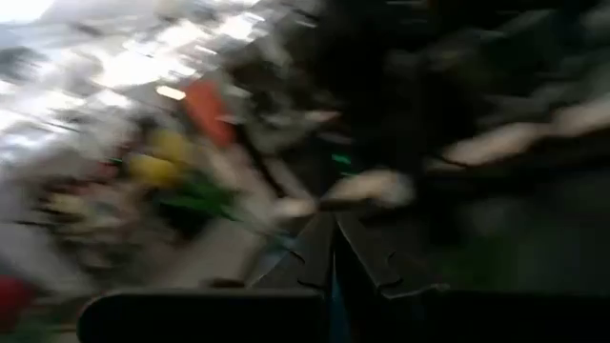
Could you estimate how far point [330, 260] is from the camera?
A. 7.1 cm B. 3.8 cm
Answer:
A
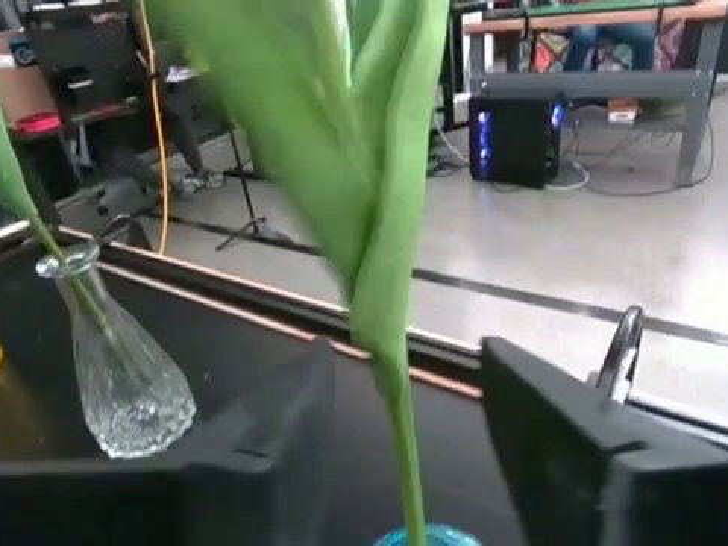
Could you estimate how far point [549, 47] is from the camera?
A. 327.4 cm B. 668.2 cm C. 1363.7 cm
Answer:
A
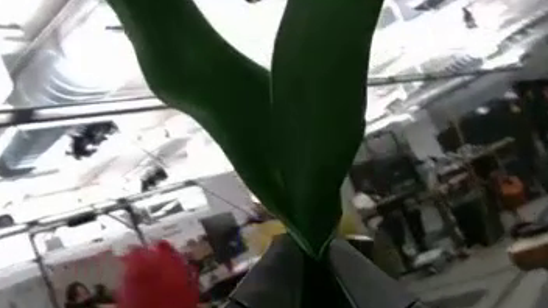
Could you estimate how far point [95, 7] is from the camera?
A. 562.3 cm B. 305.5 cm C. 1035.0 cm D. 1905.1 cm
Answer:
B
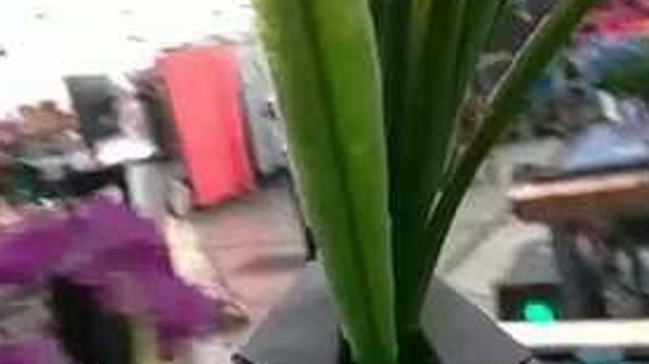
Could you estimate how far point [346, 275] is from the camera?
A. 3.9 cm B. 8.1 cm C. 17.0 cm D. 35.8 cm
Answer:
B
